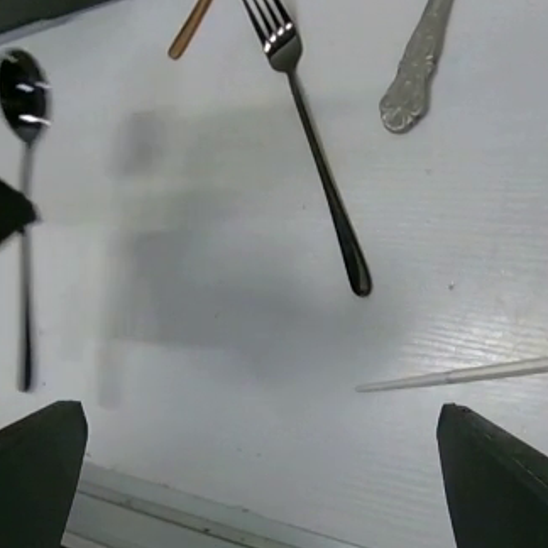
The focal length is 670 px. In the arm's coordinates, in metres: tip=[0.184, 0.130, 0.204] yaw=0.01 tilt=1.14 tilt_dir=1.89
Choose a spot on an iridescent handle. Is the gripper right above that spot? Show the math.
Iridescent handle: at (406, 102)
Going straight down, the gripper lands at: (503, 434)
Gap right in the image: about -0.039 m
Gap up in the image: about 0.173 m
Image right, in the arm's axes = (cos(yaw), sin(yaw)) = (cos(0.01), sin(0.01)) = (1.000, 0.010)
Image up, in the arm's axes = (-sin(yaw), cos(yaw)) = (-0.010, 1.000)
Move = gap right * image right + gap up * image up = -0.039 * (1.000, 0.010) + 0.173 * (-0.010, 1.000) = (-0.041, 0.173) m
New position = tip + move = (0.184, 0.130) + (-0.041, 0.173) = (0.143, 0.303) m
Length of the move = sqrt((-0.041)^2 + 0.173^2) = 0.178 m
Lined up (within 0.02 m)? 0.178 >= 0.02, so no
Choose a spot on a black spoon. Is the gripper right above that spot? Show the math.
Black spoon: at (22, 83)
Going straight down, the gripper lands at: (503, 434)
Gap right in the image: about -0.240 m
Gap up in the image: about 0.204 m
Image right, in the arm's axes = (cos(yaw), sin(yaw)) = (cos(0.01), sin(0.01)) = (1.000, 0.010)
Image up, in the arm's axes = (-sin(yaw), cos(yaw)) = (-0.010, 1.000)
Move = gap right * image right + gap up * image up = -0.240 * (1.000, 0.010) + 0.204 * (-0.010, 1.000) = (-0.242, 0.202) m
New position = tip + move = (0.184, 0.130) + (-0.242, 0.202) = (-0.058, 0.332) m
Length of the move = sqrt((-0.242)^2 + 0.202^2) = 0.315 m
Lined up (within 0.02 m)? 0.315 >= 0.02, so no
